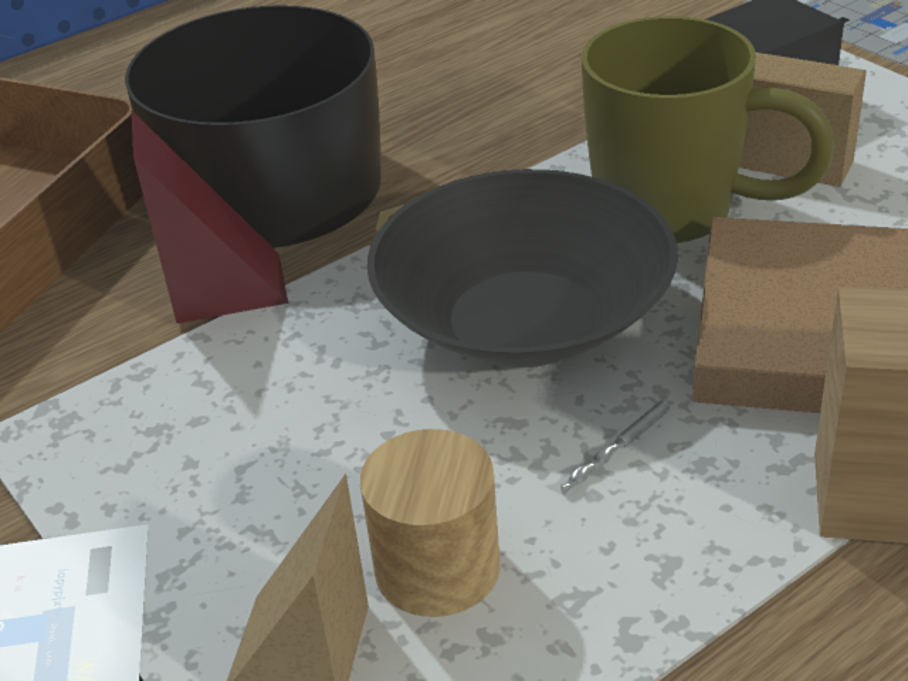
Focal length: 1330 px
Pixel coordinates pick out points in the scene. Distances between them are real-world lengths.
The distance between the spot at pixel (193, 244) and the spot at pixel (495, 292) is 14.0 cm.
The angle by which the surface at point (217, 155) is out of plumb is 2 deg.
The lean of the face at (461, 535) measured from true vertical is 0 deg.
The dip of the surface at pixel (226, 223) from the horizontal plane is 60 deg.
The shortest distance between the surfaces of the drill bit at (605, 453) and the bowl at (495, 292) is 3.3 cm.
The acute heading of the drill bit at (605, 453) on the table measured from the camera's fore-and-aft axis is 48 deg.
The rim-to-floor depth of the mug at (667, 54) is 8.1 cm.
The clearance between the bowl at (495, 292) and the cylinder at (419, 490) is 5.7 cm.
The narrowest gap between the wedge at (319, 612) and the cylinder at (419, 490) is 0.7 cm.
